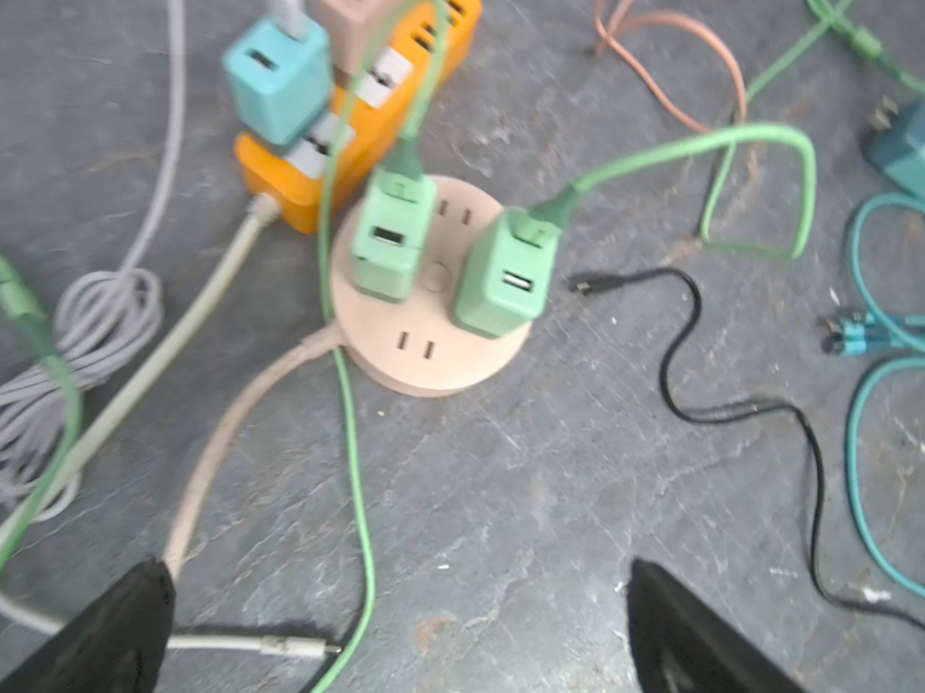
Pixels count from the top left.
> Would a gripper starting at the left edge of the image have less or more risk of hitting the orange strip at 279,191 than one at the right edge?
More.
> A vertical line sweeps across the photo from right to left. Which does it reach last, the orange strip at 279,191 or the round hub at 424,365?
The orange strip.
> Looking from the bottom of the picture upward, is the orange strip at 279,191 seen earlier than the round hub at 424,365?
No.
